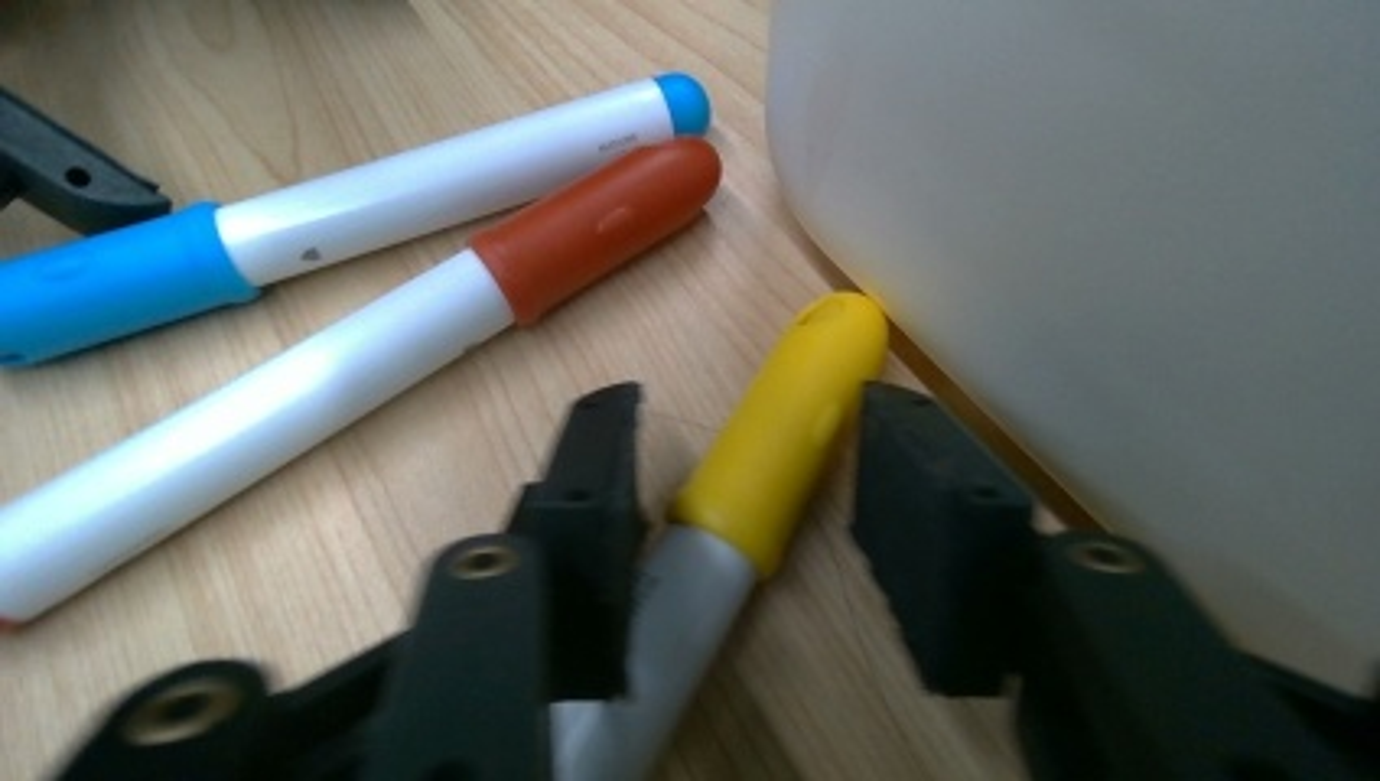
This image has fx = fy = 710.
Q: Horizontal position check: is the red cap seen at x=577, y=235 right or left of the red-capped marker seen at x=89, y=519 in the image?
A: right
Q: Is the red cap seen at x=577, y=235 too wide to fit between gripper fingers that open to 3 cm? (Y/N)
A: N
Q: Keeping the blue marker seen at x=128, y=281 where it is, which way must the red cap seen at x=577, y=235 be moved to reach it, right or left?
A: left
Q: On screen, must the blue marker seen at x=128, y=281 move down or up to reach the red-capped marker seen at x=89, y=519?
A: down
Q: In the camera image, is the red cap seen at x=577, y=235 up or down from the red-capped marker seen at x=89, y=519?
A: up
